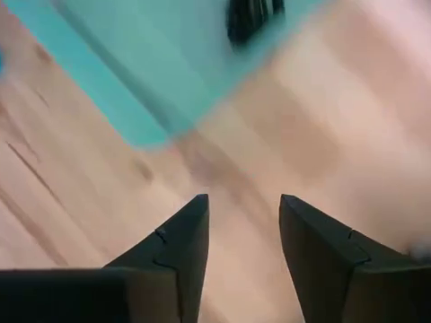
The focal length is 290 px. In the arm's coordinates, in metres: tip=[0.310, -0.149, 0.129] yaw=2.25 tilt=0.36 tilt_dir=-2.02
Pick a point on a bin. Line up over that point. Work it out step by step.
Bin: at (116, 81)
Going straight down, the gripper lands at: (261, 175)
Error right in the image ~ -0.128 m
Error up in the image ~ 0.082 m
Image right, in the arm's axes = (cos(yaw), sin(yaw)) = (cos(2.25), sin(2.25)) = (-0.628, 0.778)
Image up, in the arm's axes = (-sin(yaw), cos(yaw)) = (-0.778, -0.628)
Move = error right * image right + error up * image up = -0.128 * (-0.628, 0.778) + 0.082 * (-0.778, -0.628) = (0.017, -0.151) m
New position = tip + move = (0.310, -0.149) + (0.017, -0.151) = (0.327, -0.300) m
Length of the move = sqrt(0.017**2 + (-0.151)**2) = 0.152 m
Lined up before moving (within 0.02 m)? 0.152 >= 0.02, so no
